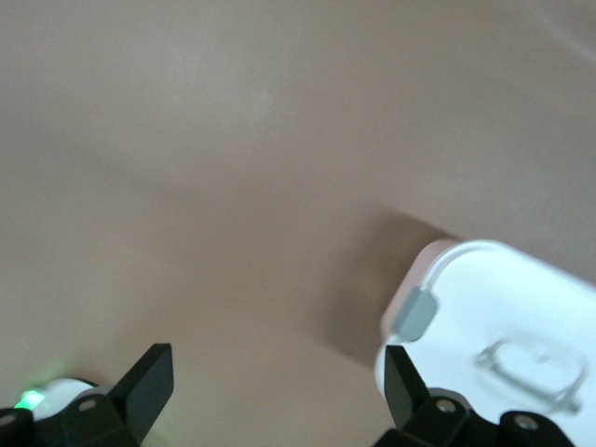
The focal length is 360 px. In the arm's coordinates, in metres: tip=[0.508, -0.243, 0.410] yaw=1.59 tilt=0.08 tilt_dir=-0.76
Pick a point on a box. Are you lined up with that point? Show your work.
Box: at (507, 308)
Going straight down, the gripper lands at: (309, 228)
Gap right in the picture ≈ 0.237 m
Gap up in the picture ≈ -0.075 m
Picture right, in the arm's axes = (cos(yaw), sin(yaw)) = (cos(1.59), sin(1.59)) = (-0.019, 1.000)
Picture up, in the arm's axes = (-sin(yaw), cos(yaw)) = (-1.000, -0.019)
Move = gap right × picture right + gap up × picture up = 0.237 × (-0.019, 1.000) + (-0.075) × (-1.000, -0.019) = (0.070, 0.238) m
New position = tip + move = (0.508, -0.243) + (0.070, 0.238) = (0.578, -0.005) m
Length of the move = √(0.070² + 0.238²) = 0.248 m
Lined up (within 0.02 m)? 0.248 ≥ 0.02, so no
